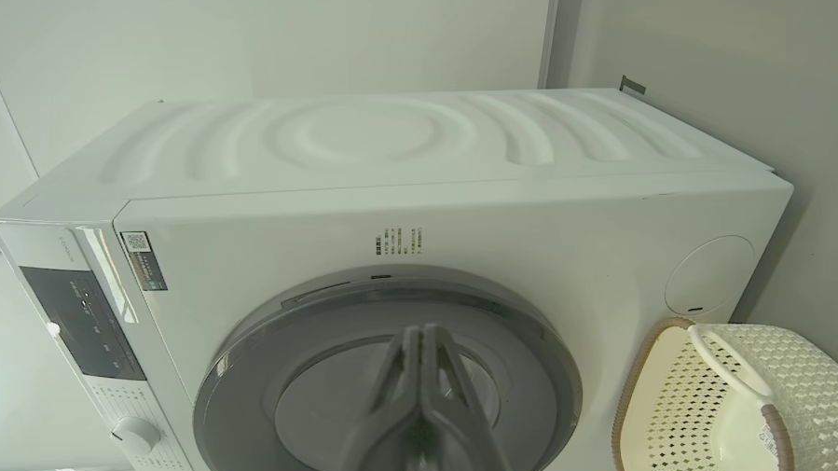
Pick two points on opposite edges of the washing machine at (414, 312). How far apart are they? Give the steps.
Actual size ~ 75.9 cm
Opposite edges: (46, 326), (737, 301)
Size in the image = sqrt((737 - 46)**2 + (326 - 301)**2) = 691 px
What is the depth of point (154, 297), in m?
0.441
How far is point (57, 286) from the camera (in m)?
0.424
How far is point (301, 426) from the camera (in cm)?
55.0
